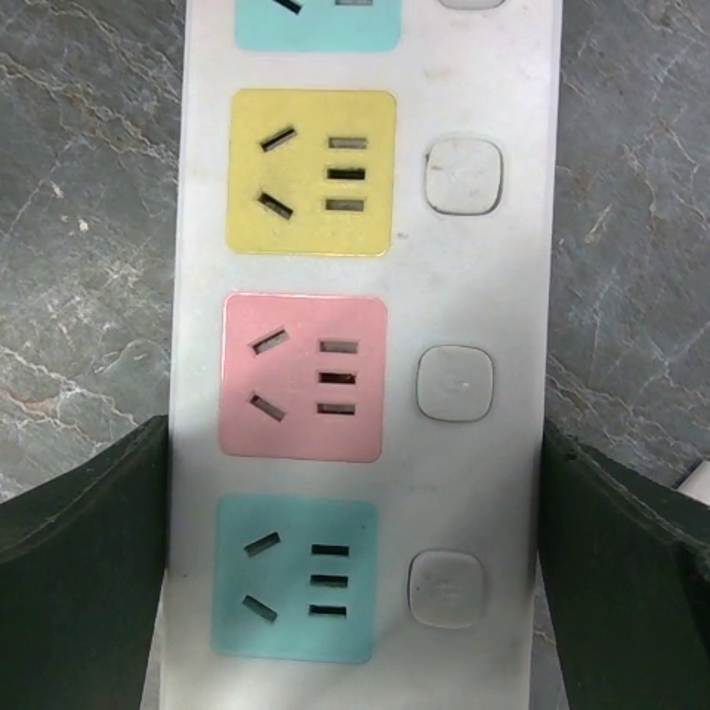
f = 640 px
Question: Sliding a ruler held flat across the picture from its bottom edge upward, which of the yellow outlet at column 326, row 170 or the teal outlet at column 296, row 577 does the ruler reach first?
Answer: the teal outlet

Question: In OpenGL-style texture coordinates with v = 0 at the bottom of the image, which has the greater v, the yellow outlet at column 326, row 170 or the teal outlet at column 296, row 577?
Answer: the yellow outlet

